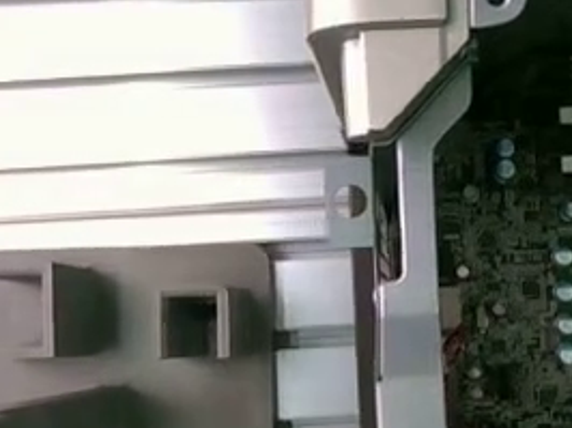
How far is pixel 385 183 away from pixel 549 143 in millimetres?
149

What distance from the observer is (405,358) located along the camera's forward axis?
211mm

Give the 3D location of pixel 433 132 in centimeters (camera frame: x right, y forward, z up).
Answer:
(4.0, 22.9, 2.2)

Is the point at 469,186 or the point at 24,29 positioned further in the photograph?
the point at 24,29

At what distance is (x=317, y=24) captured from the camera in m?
0.227

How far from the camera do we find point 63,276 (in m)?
0.366

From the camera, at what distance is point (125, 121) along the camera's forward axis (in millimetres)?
406

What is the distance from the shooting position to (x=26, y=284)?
1.300 ft

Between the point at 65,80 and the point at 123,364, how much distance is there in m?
0.131

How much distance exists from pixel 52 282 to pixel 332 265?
11.5 centimetres

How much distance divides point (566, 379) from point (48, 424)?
0.662 feet

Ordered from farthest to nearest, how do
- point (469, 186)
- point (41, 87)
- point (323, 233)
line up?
point (41, 87), point (323, 233), point (469, 186)

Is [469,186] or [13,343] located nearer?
[469,186]

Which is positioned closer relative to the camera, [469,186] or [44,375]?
[469,186]

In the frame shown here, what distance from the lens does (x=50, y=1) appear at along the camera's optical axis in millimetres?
419

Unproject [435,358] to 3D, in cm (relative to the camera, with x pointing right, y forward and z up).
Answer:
(3.7, 20.9, -3.6)

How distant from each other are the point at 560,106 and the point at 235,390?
187mm

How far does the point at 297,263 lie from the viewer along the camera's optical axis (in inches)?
15.22

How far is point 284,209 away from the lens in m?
0.390

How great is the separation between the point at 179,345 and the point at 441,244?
4.60 inches

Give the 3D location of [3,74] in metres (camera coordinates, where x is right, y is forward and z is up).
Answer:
(-0.125, 0.418, 0.062)

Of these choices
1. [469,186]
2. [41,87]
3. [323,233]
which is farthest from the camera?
[41,87]

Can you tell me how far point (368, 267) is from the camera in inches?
14.12
